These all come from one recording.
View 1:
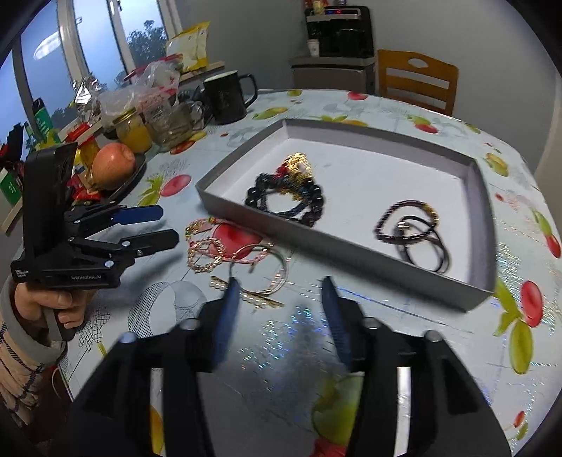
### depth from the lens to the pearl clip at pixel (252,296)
Approximately 16.6 centimeters.

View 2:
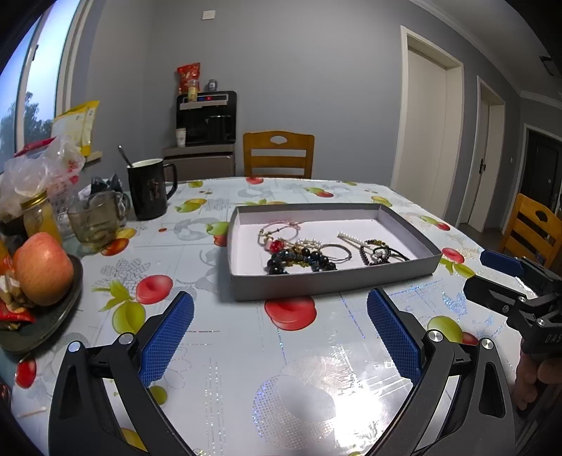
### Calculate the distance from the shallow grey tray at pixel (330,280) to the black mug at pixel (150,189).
Roughly 37.0 centimeters in a straight line.

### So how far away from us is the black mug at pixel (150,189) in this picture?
Close to 36.6 centimeters.

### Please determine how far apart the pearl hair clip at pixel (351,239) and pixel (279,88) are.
It's about 130.2 centimeters.

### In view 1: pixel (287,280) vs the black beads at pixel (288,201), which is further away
It's the black beads at pixel (288,201).

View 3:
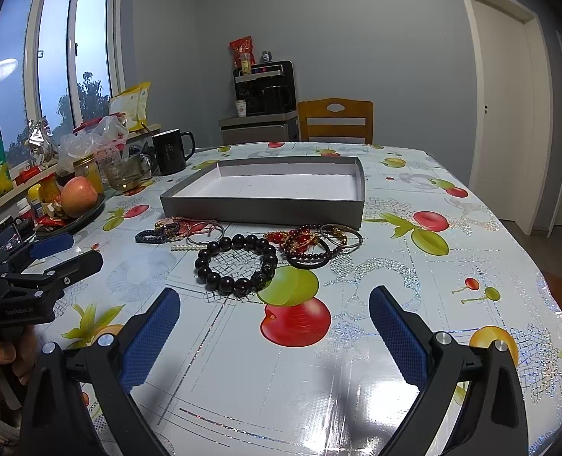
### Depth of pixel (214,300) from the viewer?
Roughly 19.3 centimeters from the viewpoint.

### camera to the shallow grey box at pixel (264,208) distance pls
The depth is 28.3 centimeters.

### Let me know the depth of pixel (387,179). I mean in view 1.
About 22.5 centimeters from the camera.

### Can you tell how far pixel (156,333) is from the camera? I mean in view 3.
Maybe 8.2 centimeters.

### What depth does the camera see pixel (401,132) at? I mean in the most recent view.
I'd say 128.2 centimeters.

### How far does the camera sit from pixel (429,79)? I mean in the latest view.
It's about 103.4 centimeters away.

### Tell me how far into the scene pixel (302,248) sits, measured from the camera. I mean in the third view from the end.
18.5 centimeters from the camera.

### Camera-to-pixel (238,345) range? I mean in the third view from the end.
I'd say 14.1 centimeters.

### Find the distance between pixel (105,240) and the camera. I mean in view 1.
It's roughly 25.1 centimeters from the lens.

